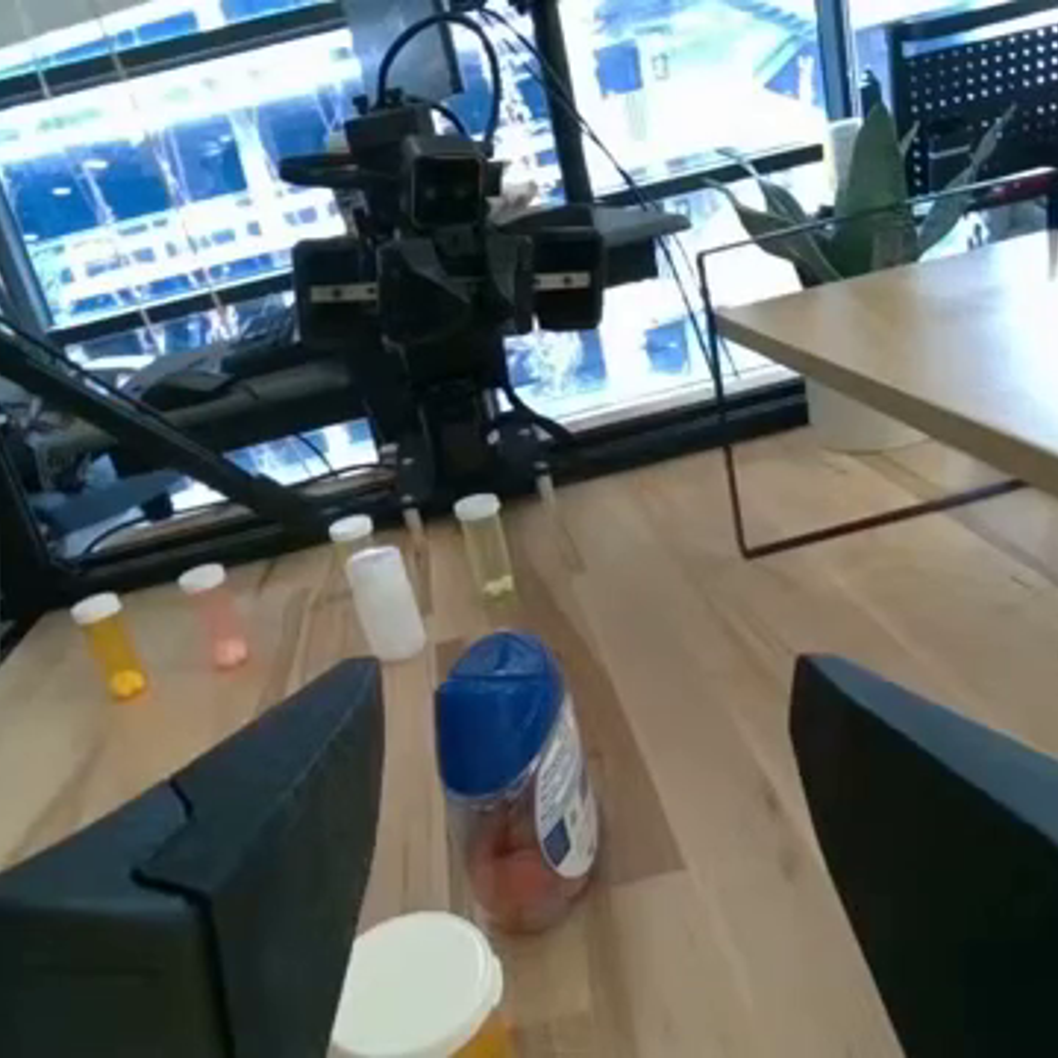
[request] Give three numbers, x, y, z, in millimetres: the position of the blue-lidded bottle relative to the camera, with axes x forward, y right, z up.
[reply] (307, -1, -71)
